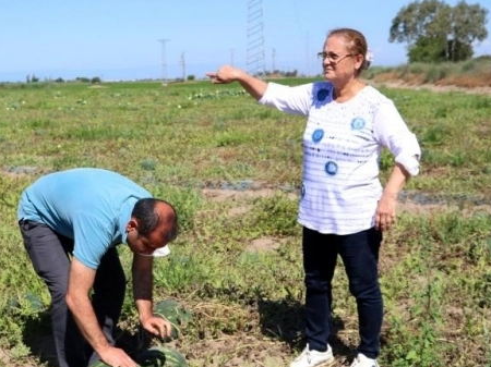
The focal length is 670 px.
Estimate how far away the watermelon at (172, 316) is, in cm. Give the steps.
Opposite edges: (163, 300), (185, 333)
True size ≈ 27.1 cm
Size in pixels = √((185 − 163)² + (333 − 300)²) = 40 px
Depth = focal length × true size / size in pixels = 670 × 27.1 / 40 = 453.9 cm
